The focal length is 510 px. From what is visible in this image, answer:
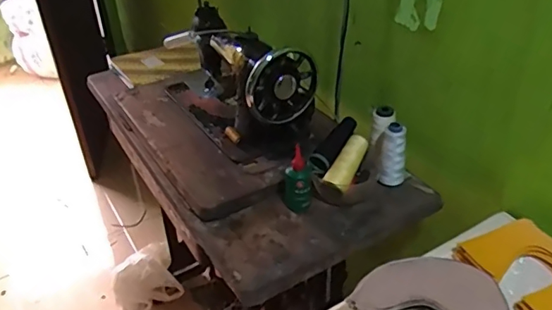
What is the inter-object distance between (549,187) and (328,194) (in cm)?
31.8

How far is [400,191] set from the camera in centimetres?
86.9

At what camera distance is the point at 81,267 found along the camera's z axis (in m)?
1.738

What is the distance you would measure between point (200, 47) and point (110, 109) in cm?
27.0

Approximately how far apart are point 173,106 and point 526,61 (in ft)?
2.270

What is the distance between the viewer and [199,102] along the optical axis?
3.623 ft

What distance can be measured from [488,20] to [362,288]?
417 mm

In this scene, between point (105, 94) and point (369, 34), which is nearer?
point (369, 34)

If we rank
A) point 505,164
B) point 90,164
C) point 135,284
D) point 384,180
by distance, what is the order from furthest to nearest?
point 90,164 > point 135,284 > point 384,180 > point 505,164

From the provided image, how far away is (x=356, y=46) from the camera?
96.7 cm

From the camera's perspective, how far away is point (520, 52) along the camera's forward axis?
0.697 metres

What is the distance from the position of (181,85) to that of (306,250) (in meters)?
0.550

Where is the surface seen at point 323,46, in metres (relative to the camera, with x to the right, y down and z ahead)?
(0.103, -0.232, 1.085)

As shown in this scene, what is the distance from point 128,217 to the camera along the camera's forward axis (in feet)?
6.783

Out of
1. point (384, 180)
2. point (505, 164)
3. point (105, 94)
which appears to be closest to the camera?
point (505, 164)

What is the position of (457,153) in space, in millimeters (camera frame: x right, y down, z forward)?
(297, -2, 843)

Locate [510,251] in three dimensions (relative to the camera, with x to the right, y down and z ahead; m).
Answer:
(0.321, 0.133, 0.714)

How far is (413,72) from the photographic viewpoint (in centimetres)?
87.9

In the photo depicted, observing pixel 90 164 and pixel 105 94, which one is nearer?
pixel 105 94

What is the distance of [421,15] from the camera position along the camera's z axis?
0.816 meters

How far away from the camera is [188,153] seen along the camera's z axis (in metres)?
0.958

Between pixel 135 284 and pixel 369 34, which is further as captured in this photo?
pixel 135 284

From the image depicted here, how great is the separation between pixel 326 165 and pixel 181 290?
2.833 ft
